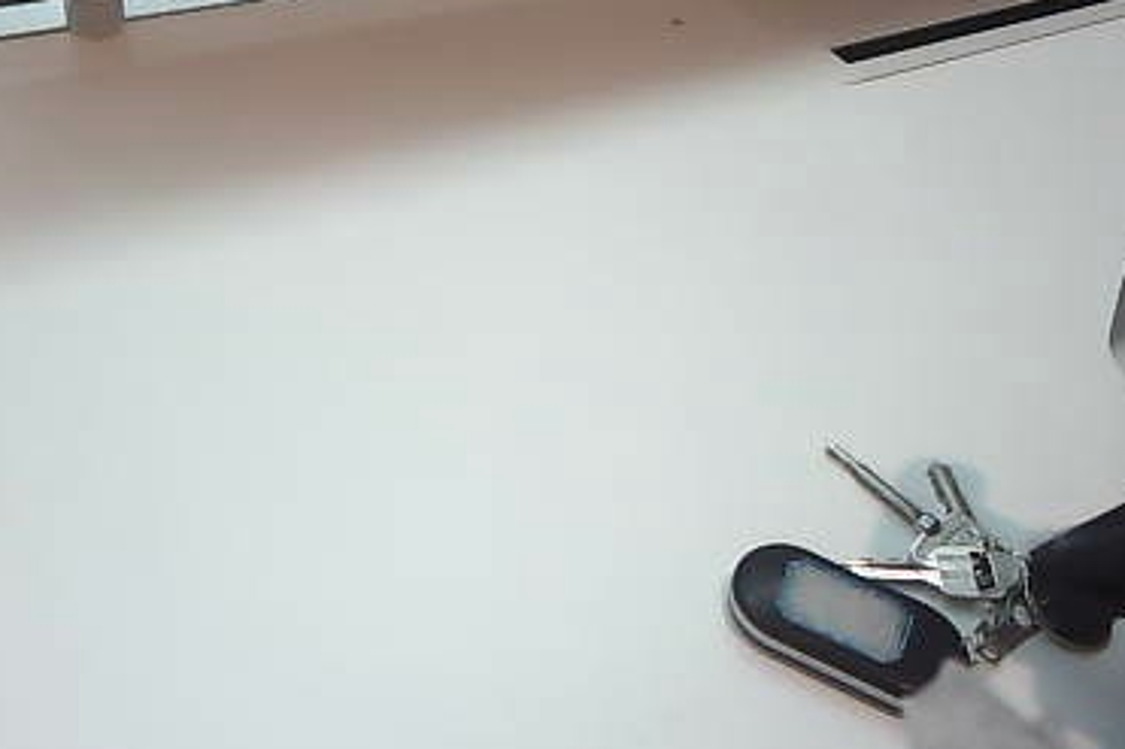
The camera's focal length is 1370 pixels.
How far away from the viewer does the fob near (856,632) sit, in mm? 390 mm
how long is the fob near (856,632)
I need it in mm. 61 mm
